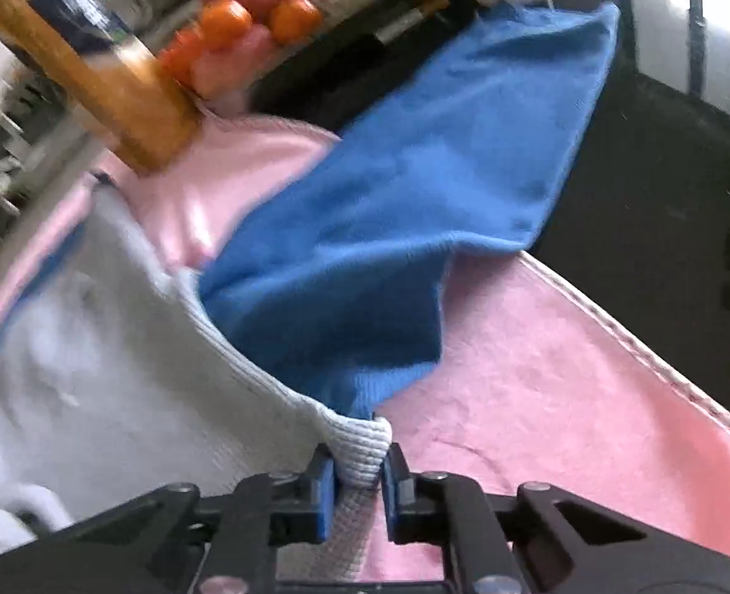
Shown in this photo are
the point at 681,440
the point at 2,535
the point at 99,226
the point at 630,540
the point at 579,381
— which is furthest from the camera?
the point at 99,226

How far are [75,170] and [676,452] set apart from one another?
2.14 metres

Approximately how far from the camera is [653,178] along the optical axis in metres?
0.19

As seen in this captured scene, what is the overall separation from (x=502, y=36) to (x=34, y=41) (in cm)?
34.7

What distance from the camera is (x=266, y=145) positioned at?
0.32m

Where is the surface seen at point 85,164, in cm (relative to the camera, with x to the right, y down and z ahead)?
(-115.8, -58.0, 165.5)

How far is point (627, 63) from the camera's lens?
23.5 centimetres

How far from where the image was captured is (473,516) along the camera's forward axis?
0.07m

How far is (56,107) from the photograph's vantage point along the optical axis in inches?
66.09

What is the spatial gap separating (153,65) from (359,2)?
18.1 cm

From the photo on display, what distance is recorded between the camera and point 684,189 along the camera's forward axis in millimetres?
180

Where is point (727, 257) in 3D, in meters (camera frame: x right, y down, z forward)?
(0.154, -0.021, 0.156)

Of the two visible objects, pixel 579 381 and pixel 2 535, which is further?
pixel 2 535

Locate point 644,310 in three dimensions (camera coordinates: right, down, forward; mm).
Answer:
(111, 3, 163)

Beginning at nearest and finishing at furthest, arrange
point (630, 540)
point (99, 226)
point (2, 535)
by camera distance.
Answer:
1. point (630, 540)
2. point (2, 535)
3. point (99, 226)

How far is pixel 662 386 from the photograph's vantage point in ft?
0.47

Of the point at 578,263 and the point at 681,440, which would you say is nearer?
the point at 681,440

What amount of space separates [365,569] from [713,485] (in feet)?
0.43

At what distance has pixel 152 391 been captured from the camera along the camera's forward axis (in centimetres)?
23.6

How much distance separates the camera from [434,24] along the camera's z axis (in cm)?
33.9

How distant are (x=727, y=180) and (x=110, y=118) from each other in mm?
428
